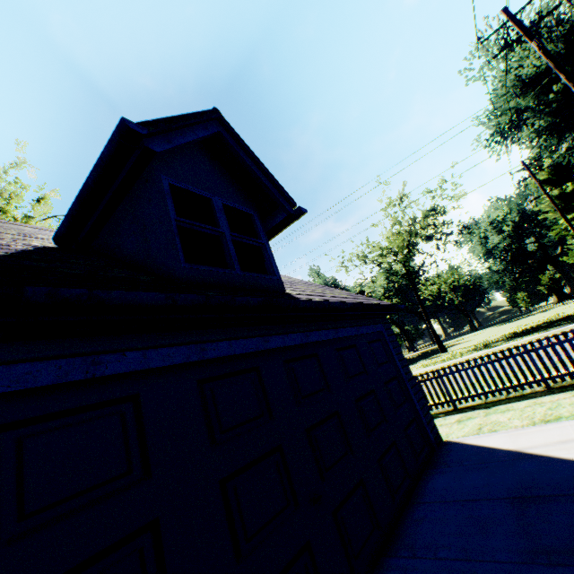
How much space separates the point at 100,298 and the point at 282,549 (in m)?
2.83

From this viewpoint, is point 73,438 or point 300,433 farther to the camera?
point 300,433

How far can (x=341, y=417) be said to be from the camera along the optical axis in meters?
4.37

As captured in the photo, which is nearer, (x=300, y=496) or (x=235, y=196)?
(x=300, y=496)

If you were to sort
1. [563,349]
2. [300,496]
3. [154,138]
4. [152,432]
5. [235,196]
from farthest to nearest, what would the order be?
[563,349], [235,196], [154,138], [300,496], [152,432]

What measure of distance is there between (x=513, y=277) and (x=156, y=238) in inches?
3495

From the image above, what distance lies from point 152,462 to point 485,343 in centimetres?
3369

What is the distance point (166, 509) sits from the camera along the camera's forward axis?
219 cm

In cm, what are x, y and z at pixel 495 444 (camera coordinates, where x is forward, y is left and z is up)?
(567, -412, -311)

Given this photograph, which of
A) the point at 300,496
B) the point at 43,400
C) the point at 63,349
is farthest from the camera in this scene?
the point at 300,496

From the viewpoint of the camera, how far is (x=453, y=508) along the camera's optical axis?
4129 millimetres

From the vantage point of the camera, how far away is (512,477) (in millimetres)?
4359

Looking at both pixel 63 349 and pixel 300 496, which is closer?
pixel 63 349

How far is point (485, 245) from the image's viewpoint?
69938 mm

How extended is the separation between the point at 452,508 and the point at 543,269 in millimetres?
86101

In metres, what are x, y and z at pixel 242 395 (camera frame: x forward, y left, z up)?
(3.19, 0.49, -1.21)

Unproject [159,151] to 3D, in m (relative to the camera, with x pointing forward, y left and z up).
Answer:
(3.45, 1.54, 1.63)

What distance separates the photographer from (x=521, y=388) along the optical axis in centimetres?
836

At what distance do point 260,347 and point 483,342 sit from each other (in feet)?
114

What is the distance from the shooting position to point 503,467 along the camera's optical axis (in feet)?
15.5

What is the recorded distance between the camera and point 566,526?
312 centimetres

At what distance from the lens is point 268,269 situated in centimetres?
517

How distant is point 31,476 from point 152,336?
3.93 feet
